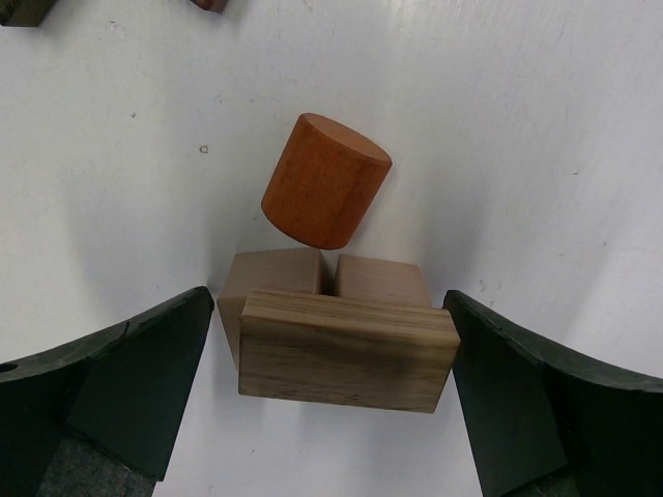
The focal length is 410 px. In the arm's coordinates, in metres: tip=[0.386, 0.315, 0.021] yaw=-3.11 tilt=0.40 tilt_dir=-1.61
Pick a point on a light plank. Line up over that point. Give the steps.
Light plank: pixel (347, 353)
Going straight down, the gripper lands at: (325, 296)
Offset right in the picture ≈ 0.007 m
Offset up in the picture ≈ 0.008 m (measured parallel to the ground, though from here the point appears below the landing spot)
Picture right, in the arm's axes = (cos(yaw), sin(yaw)) = (cos(-3.11), sin(-3.11)) = (-1.000, -0.032)
Picture up, in the arm's axes = (-sin(yaw), cos(yaw)) = (0.032, -1.000)
Move = offset right * picture right + offset up * picture up = 0.007 * (-1.000, -0.032) + 0.008 * (0.032, -1.000) = (-0.007, -0.008) m
Target = tip + move = (0.386, 0.315) + (-0.007, -0.008) = (0.379, 0.307) m
Length of the move = sqrt((-0.007)^2 + (-0.008)^2) = 0.011 m
Lined up before the move (within 0.02 m)? 0.011 < 0.02, so yes
